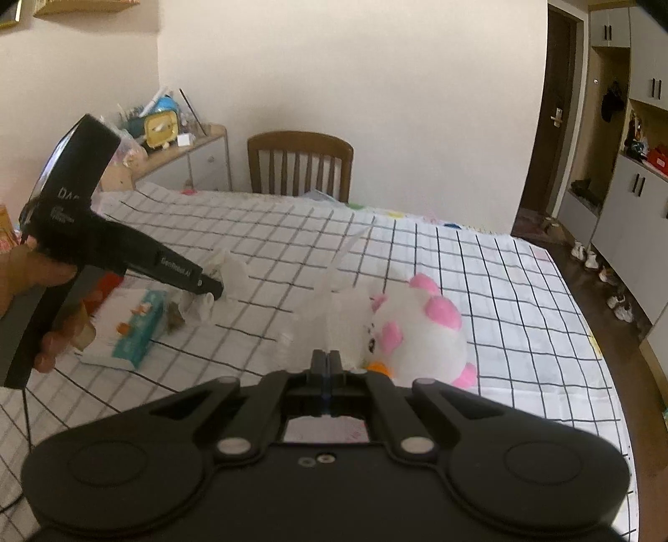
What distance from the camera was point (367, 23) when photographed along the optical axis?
0.828 m

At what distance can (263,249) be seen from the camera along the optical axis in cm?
46.1

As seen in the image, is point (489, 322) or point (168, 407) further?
point (489, 322)

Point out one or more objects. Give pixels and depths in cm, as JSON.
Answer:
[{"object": "plush toy", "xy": [422, 329], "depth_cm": 22.2}, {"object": "sheer bag", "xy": [334, 304], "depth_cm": 29.7}]

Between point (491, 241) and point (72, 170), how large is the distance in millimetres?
585

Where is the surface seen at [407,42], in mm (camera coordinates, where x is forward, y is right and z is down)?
(848, 290, -884)

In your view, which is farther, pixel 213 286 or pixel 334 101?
pixel 334 101

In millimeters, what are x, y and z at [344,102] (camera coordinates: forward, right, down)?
(1041, 64, -698)

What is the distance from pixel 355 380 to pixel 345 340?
166mm

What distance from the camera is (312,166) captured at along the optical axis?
3.816ft

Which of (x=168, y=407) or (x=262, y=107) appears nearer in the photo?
(x=168, y=407)

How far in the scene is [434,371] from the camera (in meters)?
0.222

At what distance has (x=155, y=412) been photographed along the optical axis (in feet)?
0.215

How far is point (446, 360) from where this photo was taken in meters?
0.220

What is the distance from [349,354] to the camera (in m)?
0.253

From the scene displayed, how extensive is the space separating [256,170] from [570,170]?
276.3 centimetres

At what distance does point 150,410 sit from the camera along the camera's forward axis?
6.4 centimetres

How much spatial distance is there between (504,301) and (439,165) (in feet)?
3.002
